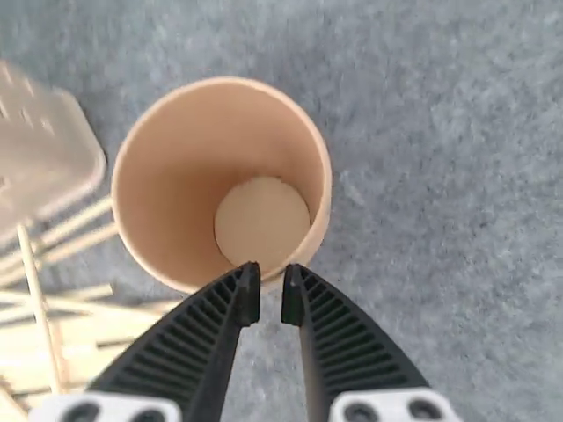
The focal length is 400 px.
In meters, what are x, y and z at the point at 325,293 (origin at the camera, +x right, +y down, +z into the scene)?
(0.010, 0.024, 0.115)

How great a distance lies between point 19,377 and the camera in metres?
0.248

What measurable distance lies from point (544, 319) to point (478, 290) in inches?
1.53

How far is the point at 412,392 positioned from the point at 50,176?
8.67 inches

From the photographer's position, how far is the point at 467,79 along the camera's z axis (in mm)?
238

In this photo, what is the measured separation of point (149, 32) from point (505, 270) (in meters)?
0.265

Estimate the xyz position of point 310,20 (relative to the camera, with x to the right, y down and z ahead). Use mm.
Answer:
(12, -121, 251)

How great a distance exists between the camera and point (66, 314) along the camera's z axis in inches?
9.81

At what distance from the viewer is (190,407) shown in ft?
0.252

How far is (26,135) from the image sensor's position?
19.4 cm

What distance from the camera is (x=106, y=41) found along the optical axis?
26.5cm

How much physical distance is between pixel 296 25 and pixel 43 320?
24.1 cm

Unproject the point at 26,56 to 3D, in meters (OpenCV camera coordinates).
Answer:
(-0.181, -0.106, 0.271)

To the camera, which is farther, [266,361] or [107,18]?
[107,18]

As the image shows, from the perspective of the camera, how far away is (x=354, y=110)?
0.800 feet

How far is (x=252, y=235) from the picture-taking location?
0.233 meters

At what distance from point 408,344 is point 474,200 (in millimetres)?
92

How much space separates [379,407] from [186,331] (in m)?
0.048

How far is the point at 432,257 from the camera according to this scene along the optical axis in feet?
0.761

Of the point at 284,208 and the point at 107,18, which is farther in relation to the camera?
the point at 107,18
